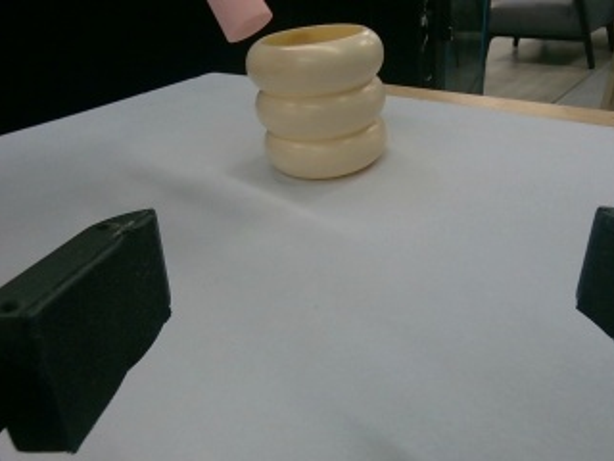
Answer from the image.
[request] Find the distance between the spot at 158,340 and the camera.
[1] 211 millimetres
[2] 497 millimetres
[3] 324 millimetres
[reply] [1] 211 millimetres
[request] Tell me how far it is between the spot at 428,392 and the spot at 382,233.
[1] 190 millimetres
[2] 317 millimetres
[3] 114 millimetres
[reply] [3] 114 millimetres
[request] Relative to the camera, is the spot at 382,233 nearer than the spot at 428,392?
[1] Yes
[2] No
[reply] [2] No
[request] I need to know which of the spot at 39,175 and the spot at 334,62 is farther from the camera.
[1] the spot at 334,62
[2] the spot at 39,175
[reply] [2] the spot at 39,175
